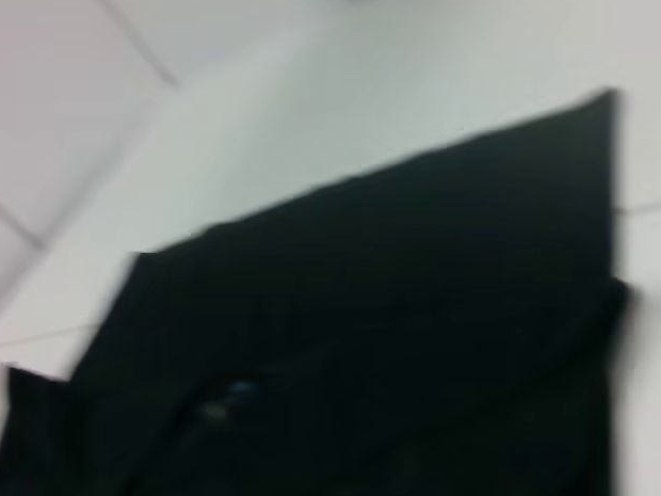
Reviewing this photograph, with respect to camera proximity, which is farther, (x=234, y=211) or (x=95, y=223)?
(x=95, y=223)

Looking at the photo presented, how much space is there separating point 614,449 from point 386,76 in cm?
49.4

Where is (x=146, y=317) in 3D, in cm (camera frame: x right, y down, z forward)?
(-17.6, 6.6, 62.0)

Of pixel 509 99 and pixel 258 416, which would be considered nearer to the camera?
pixel 258 416

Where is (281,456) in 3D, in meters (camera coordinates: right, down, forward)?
(-0.029, 0.127, 0.395)

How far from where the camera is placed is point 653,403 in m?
0.292

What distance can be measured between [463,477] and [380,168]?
12.20 inches

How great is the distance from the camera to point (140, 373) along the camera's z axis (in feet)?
1.824

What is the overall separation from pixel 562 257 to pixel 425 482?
0.151 metres

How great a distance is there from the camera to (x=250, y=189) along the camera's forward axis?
688mm

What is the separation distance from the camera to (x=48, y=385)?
618 mm

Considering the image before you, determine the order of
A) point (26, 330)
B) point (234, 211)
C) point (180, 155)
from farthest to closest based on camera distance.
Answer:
point (180, 155)
point (26, 330)
point (234, 211)

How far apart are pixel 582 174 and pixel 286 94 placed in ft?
1.595

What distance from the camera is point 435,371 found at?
14.61 inches

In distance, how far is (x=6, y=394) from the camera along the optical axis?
0.642 m

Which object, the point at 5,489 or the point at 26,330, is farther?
the point at 26,330

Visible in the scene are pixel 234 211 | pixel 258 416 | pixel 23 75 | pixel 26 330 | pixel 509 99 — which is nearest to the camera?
pixel 258 416

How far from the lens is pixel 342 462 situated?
365 mm

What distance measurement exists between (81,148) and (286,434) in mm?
831

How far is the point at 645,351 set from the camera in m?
0.310

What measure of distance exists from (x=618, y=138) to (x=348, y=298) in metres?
0.209

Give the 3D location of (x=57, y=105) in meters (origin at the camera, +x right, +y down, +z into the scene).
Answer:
(-0.442, -0.231, 1.058)

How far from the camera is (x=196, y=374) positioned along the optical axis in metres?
0.506
